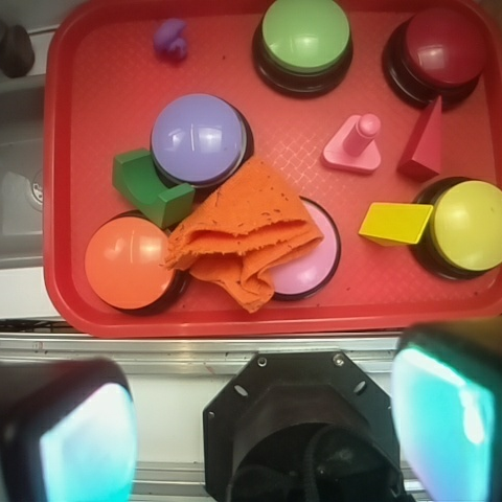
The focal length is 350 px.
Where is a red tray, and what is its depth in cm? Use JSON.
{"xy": [74, 136], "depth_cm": 30.5}
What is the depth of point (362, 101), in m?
0.306
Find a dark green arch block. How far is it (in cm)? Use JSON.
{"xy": [147, 187], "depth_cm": 27.6}
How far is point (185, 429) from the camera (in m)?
0.289
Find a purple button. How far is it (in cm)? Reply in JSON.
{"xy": [199, 134], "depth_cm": 26.1}
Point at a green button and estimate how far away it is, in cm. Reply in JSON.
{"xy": [305, 37], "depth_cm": 27.3}
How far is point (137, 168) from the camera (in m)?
0.271
